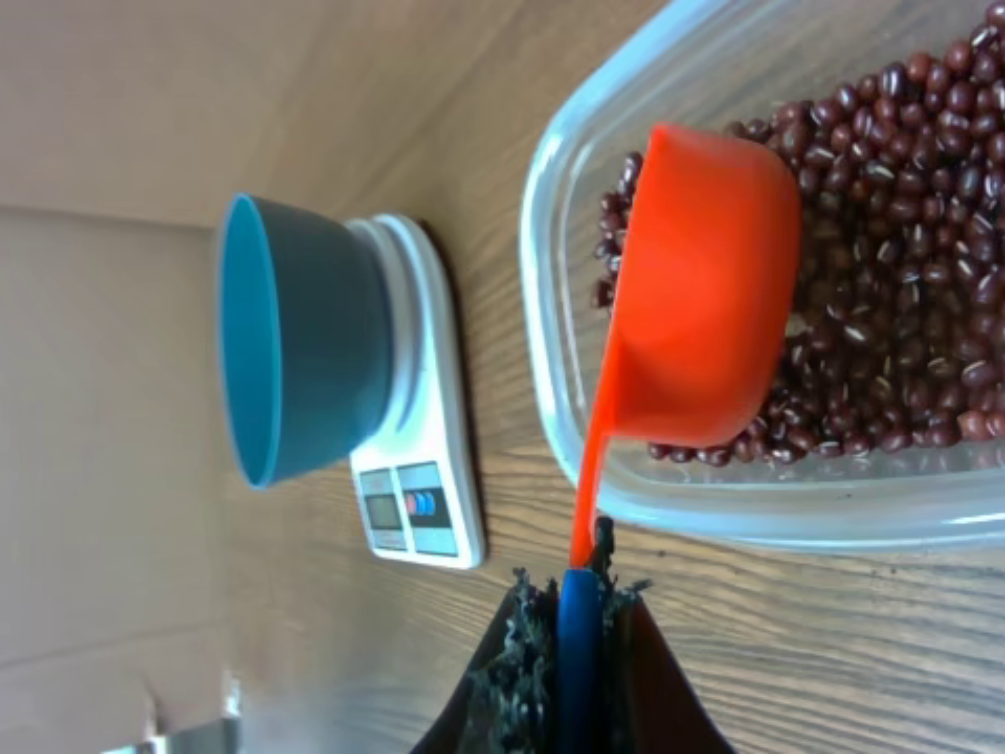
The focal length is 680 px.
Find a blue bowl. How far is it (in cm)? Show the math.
Location: (304, 313)
Edge pixels: (305, 212), (305, 472)
Span in the image = 472 - 212 = 260 px
Actual span ≈ 13.7 cm
Depth = focal length * actual span / span in the image = 680 * 13.7 / 260 = 35.8 cm
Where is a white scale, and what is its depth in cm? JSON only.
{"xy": [413, 459], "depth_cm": 40.3}
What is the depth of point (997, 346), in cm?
14.4
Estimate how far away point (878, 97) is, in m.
0.161
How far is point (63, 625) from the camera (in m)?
0.949
